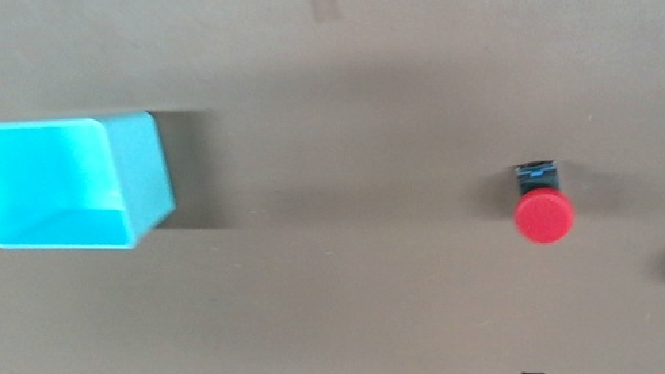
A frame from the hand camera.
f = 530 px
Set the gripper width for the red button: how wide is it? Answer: 1.5 in
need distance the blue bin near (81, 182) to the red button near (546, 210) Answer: 17.1 in
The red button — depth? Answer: 13.6 in
